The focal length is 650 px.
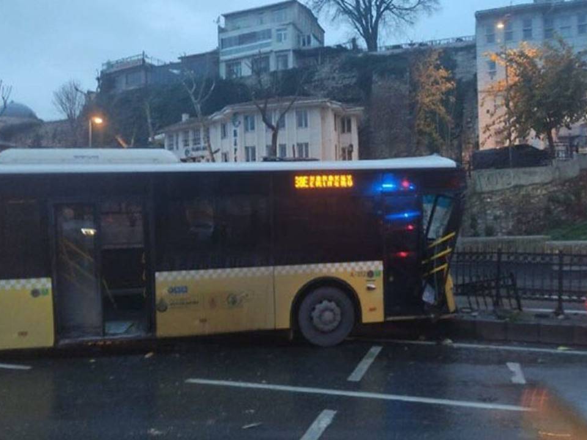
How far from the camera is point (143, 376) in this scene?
348 inches

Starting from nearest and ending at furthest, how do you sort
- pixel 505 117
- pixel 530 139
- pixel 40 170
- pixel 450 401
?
pixel 450 401 → pixel 40 170 → pixel 505 117 → pixel 530 139

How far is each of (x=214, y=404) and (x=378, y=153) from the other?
164ft

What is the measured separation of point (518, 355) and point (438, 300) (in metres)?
1.55

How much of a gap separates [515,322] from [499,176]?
20.7m

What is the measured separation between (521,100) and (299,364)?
28068 millimetres

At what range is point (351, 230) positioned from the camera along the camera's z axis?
10582 millimetres

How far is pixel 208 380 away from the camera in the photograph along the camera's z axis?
852 cm

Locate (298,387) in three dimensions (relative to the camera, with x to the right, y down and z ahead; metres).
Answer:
(0.07, 2.10, 8.11)

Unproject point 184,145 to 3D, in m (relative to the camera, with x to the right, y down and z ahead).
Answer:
(-9.51, -6.48, 56.51)

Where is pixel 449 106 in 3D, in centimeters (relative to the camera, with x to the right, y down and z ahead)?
(1378, -1006, 5661)

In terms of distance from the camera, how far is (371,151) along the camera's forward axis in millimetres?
57076

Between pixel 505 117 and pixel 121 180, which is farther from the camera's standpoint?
pixel 505 117

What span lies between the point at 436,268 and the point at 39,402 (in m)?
6.37

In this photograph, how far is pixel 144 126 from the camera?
228 feet

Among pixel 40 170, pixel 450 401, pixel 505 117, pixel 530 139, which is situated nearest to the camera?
pixel 450 401

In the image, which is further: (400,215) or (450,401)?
(400,215)

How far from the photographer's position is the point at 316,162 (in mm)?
10643

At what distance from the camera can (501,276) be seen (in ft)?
41.2

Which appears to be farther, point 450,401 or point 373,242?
point 373,242

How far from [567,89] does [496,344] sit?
1005 inches

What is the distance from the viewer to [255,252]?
407 inches

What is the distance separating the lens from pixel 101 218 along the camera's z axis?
391 inches
